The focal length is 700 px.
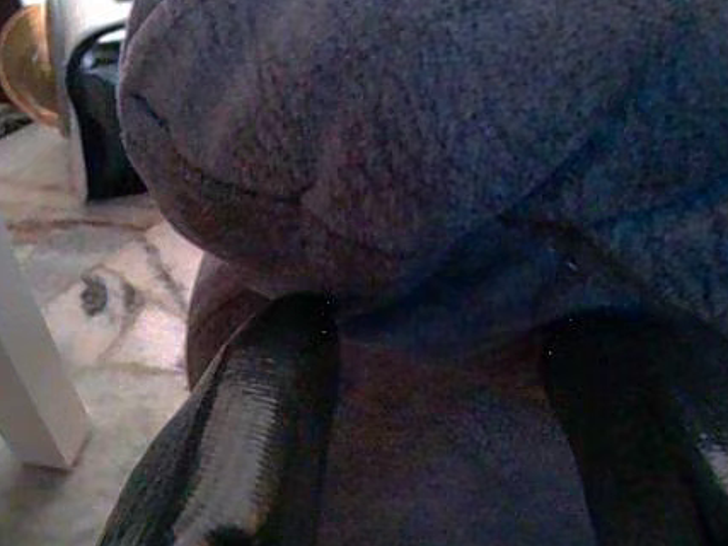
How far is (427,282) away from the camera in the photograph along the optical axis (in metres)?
0.088

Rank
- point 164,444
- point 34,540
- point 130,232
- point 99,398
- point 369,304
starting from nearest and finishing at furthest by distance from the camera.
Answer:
point 164,444 < point 369,304 < point 34,540 < point 99,398 < point 130,232

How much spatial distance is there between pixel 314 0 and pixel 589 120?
32 mm

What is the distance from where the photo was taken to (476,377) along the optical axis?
11.2 cm

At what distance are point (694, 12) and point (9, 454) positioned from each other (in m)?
0.732

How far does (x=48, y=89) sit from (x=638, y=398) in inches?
36.38

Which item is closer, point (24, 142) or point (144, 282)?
point (144, 282)

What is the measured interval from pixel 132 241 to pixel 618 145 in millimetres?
850

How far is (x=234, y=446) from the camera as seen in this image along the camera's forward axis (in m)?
0.065

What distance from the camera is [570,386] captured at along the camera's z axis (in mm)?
85

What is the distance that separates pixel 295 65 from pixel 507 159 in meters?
0.025

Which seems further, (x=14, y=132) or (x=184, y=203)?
(x=14, y=132)

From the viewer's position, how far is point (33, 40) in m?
0.848

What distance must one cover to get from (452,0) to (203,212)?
45 mm

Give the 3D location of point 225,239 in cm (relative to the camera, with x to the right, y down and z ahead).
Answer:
(-1.9, -0.5, 9.7)

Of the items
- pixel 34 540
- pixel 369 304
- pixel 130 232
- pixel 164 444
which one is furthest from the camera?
pixel 130 232

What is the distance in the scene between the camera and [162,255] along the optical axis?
2.779 ft

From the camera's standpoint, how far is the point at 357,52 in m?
0.072

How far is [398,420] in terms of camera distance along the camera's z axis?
0.414ft

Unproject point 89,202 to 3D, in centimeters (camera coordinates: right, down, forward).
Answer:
(-35.2, -9.1, 90.1)

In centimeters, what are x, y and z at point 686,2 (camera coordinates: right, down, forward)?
(3.1, -2.6, 6.4)

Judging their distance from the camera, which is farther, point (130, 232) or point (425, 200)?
point (130, 232)

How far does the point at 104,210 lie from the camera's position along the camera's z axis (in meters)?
0.896
